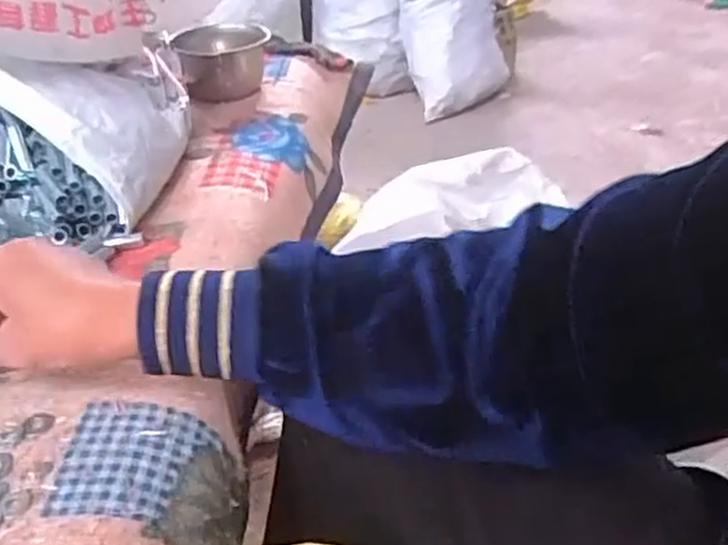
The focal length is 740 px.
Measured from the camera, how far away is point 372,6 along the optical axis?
2.33m

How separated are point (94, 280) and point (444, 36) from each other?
2080mm

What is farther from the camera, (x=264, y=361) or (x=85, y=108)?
(x=85, y=108)

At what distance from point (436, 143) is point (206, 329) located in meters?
1.97

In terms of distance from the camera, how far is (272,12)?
7.778 feet

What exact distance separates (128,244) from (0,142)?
0.15 metres

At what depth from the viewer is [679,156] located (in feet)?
7.50

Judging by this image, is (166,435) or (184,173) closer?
(166,435)

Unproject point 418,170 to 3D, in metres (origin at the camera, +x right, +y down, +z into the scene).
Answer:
(0.049, -0.097, 0.733)

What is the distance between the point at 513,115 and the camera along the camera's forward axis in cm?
239.0

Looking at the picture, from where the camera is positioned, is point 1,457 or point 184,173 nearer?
point 1,457

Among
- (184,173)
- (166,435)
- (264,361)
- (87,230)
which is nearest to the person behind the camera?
(264,361)

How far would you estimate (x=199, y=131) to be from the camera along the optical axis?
0.83 meters

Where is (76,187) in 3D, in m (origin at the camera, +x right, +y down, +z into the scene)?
(-0.245, -0.072, 0.613)

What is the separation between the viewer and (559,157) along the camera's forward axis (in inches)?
85.36

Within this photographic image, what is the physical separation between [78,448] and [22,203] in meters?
0.28

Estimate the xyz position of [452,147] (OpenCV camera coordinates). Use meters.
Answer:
(0.256, -0.370, 2.307)

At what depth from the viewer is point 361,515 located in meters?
0.58

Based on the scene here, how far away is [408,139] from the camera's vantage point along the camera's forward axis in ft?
7.30

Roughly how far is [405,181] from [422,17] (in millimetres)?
1719

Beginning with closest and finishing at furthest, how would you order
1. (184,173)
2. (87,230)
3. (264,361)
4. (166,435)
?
(264,361) < (166,435) < (87,230) < (184,173)

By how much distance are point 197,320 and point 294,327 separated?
0.06m

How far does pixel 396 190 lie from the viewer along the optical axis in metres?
0.71
